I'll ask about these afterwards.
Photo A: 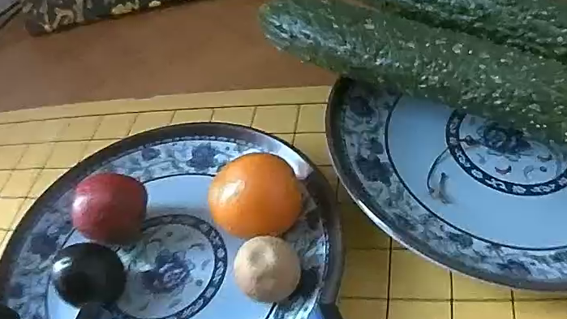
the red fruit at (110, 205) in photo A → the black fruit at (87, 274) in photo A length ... 3.1 centimetres
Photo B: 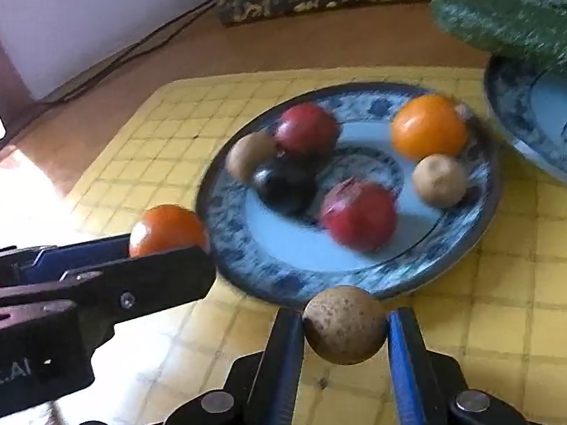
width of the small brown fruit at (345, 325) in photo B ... 2.6 centimetres
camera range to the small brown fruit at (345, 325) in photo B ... 12.1 centimetres
